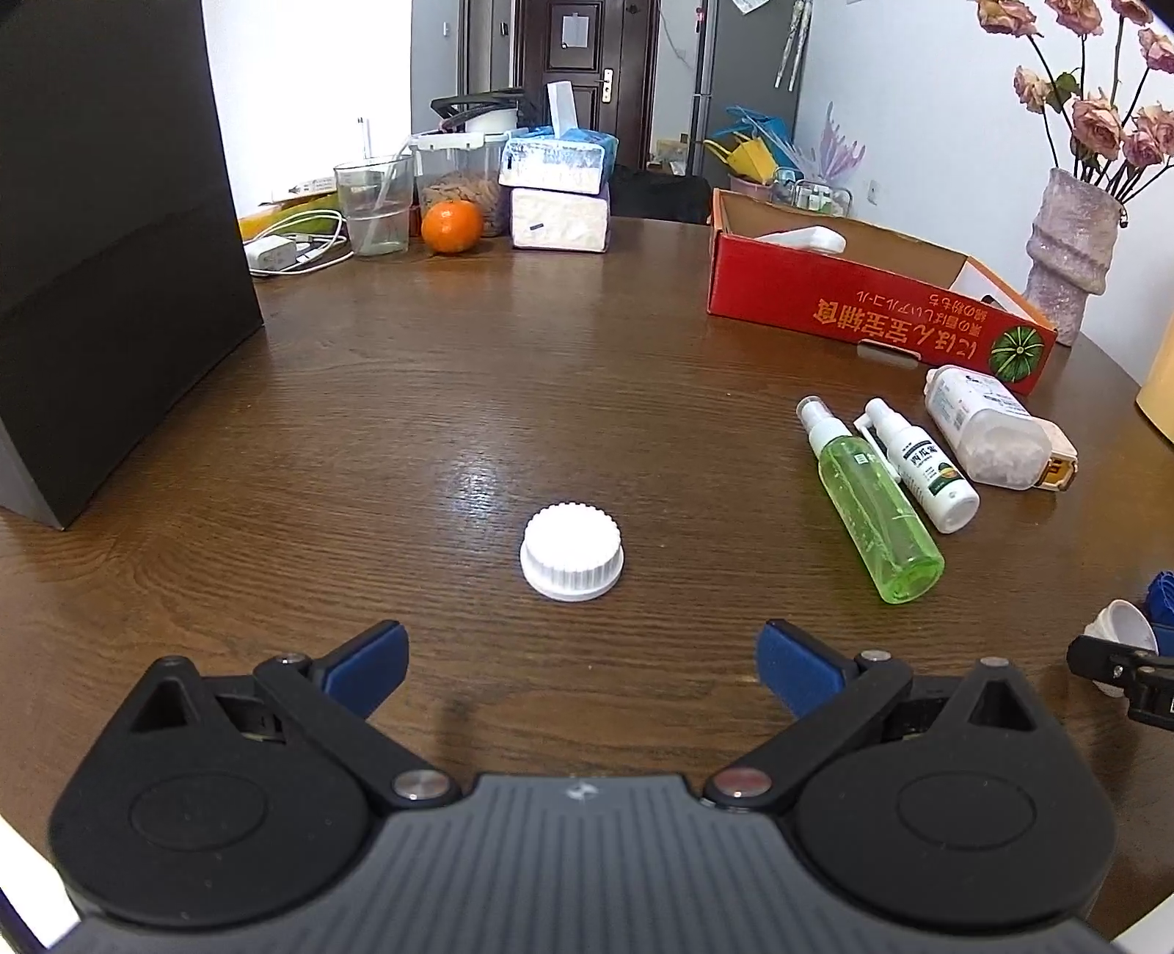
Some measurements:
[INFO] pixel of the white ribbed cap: x=571, y=553
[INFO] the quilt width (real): Not in this picture.
